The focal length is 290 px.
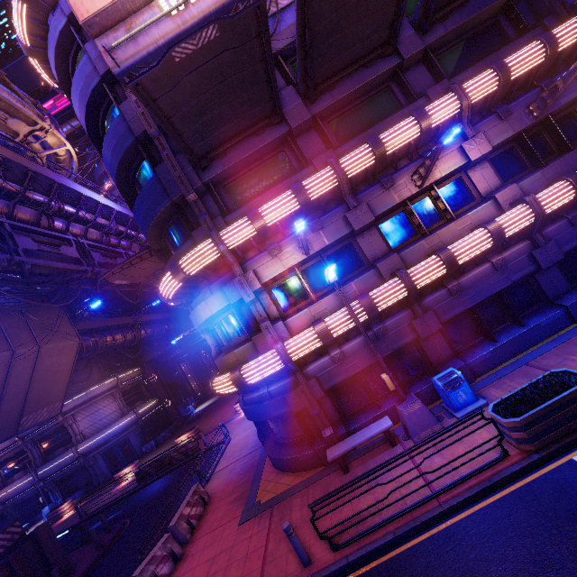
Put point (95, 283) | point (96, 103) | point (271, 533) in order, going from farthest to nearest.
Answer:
point (95, 283)
point (96, 103)
point (271, 533)

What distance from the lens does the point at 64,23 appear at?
12.1 meters

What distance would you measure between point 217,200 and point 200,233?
1793 mm

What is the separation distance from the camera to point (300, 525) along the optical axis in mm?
8555

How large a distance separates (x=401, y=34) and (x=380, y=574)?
16.8 meters

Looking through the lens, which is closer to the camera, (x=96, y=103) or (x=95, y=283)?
(x=96, y=103)

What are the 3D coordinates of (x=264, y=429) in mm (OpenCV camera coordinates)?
(-1166, 6889, 14086)

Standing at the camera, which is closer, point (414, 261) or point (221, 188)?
point (414, 261)

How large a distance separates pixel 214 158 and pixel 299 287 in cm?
614

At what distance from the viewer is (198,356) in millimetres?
54938

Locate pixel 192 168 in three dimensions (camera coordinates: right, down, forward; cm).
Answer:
(-379, -475, 1138)

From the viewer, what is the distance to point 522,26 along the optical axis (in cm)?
1145

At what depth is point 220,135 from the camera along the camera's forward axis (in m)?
10.8

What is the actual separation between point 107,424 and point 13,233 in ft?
80.6

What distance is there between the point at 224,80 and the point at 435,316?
10.6 metres

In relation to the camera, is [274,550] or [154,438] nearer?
[274,550]

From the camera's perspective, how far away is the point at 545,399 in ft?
22.4

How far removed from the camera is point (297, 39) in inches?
349

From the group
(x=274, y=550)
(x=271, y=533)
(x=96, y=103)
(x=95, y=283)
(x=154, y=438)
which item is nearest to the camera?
(x=274, y=550)

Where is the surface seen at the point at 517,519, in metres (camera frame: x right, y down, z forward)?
(4.54, 4.57, 5.71)

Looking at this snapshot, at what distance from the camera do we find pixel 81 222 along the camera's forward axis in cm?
1909

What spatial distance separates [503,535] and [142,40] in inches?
696

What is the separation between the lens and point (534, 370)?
924 centimetres
